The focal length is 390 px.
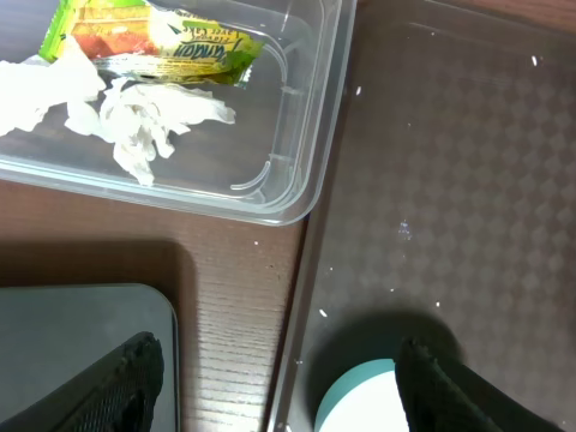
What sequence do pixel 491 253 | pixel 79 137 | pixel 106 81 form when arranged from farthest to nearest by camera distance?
pixel 491 253, pixel 79 137, pixel 106 81

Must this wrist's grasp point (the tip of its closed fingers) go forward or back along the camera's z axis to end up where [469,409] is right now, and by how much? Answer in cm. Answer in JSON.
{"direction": "back", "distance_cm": 3.3}

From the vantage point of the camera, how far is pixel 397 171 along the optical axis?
0.919ft

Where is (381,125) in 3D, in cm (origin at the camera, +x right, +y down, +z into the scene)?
(6.6, -6.4, 27.8)

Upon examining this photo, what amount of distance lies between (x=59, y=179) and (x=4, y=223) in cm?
4.8

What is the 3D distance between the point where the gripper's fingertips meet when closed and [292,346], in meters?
0.188

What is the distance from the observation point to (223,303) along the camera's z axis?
10.62 inches

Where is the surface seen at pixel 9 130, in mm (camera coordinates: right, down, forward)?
(-174, -53, 236)

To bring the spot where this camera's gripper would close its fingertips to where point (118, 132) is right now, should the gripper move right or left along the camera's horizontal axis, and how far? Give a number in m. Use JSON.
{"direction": "left", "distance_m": 0.089}

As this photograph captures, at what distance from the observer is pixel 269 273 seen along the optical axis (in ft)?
0.894

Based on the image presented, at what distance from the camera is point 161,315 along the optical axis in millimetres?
262

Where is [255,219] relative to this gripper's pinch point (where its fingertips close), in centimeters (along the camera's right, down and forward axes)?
(-1.9, -3.2, 17.0)

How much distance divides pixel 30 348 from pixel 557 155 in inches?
15.67

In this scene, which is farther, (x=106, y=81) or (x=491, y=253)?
(x=491, y=253)

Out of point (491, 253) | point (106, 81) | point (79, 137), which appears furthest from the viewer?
point (491, 253)

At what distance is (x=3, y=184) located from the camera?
24.8 centimetres

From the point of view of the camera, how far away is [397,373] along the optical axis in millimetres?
98

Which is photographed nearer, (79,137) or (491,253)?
(79,137)

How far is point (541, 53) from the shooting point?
0.289 metres

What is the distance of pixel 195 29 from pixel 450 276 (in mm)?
245

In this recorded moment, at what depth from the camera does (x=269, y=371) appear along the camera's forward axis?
275 millimetres

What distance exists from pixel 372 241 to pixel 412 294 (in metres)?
0.049

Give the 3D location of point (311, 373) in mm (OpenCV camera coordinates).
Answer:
(16, 112, 276)

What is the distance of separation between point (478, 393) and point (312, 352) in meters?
0.222

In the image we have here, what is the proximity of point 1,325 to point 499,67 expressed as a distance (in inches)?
15.35

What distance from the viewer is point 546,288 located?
29.7 cm

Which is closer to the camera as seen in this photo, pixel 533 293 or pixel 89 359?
pixel 89 359
